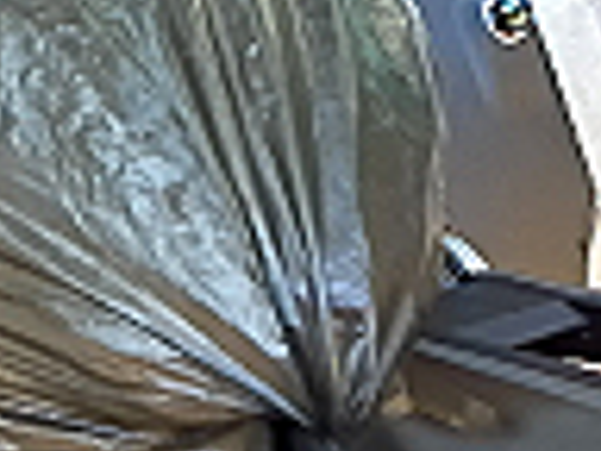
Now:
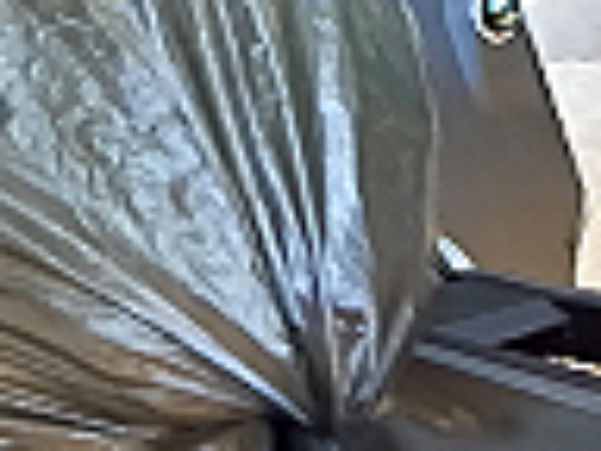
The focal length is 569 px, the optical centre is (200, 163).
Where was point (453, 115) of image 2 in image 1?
[463, 115]
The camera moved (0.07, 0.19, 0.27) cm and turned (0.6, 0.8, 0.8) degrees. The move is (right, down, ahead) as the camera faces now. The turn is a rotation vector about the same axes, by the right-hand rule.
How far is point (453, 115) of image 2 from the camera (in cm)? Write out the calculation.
In image 1: (463, 115)
Lens distortion: small
Corrected for the turn = (463, 115) rotated by (-0.6, -0.8, -0.8) degrees = (453, 118)
Shift in y = 118 - 115 = 3 px, too small to triangulate
Depth ~ 56.3 cm
